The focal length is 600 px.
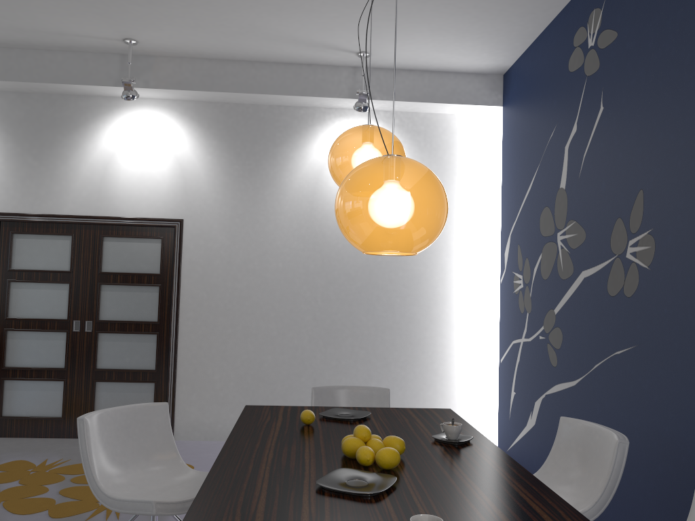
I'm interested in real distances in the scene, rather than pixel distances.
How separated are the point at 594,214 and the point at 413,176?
95.0 inches

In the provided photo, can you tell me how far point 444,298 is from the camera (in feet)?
19.1

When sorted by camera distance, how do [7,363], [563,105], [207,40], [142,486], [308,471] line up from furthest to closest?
[7,363], [207,40], [563,105], [142,486], [308,471]

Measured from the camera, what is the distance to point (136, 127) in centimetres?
571

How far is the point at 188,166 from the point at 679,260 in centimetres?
429

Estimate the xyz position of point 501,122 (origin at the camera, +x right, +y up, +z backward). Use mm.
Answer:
(1526, 1365, -5950)

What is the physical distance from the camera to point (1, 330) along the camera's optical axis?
5537 millimetres

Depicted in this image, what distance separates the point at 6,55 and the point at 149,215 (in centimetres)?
186

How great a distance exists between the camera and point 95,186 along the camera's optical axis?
5.65 m

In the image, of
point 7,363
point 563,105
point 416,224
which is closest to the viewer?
point 416,224

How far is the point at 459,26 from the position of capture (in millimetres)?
4669

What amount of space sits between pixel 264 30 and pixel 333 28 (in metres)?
0.57

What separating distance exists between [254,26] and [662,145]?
10.4 feet

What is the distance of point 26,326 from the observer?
5555 millimetres

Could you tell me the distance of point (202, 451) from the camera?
5.22 meters

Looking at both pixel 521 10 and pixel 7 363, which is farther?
pixel 7 363

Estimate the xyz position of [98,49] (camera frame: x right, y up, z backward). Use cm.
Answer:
(-221, 187, -534)

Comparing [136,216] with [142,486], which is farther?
[136,216]

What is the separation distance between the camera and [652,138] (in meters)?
3.15

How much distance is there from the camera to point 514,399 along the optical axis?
199 inches

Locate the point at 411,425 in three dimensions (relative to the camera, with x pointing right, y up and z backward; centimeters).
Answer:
(31, -79, -287)

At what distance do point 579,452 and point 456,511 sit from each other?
1.48 metres
